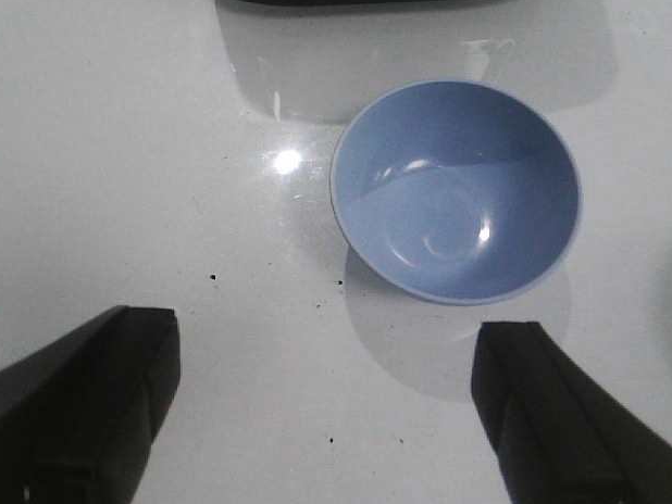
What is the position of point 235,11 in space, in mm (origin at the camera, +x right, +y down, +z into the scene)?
(-76, -182, 399)

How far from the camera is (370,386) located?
0.306 metres

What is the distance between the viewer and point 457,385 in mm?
306

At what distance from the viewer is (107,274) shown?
0.329m

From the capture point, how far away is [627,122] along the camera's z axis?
36.1cm

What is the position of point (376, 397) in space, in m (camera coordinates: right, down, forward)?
(0.023, 0.081, 0.304)

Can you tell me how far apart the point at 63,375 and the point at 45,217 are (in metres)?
0.299

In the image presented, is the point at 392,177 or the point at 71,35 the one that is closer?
the point at 392,177

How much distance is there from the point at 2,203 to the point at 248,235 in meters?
0.162

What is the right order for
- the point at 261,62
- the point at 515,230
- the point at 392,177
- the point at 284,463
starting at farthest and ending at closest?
the point at 261,62
the point at 392,177
the point at 515,230
the point at 284,463

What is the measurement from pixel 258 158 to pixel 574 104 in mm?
220

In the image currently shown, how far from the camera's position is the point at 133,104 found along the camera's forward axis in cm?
37.1

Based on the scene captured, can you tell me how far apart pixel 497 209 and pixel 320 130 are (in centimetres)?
12.8

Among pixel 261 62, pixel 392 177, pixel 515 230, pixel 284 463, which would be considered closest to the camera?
pixel 284 463

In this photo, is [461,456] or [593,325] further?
[593,325]

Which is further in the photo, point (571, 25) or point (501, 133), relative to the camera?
point (571, 25)

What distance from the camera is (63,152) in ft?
1.175

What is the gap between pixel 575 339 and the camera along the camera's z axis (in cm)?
31.4

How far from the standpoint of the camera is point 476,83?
0.308 metres

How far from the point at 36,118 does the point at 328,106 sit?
20.2cm

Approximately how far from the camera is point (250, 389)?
305mm

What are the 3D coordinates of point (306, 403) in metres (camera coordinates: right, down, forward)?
(-0.017, 0.085, 0.303)

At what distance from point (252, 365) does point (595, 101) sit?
289 mm
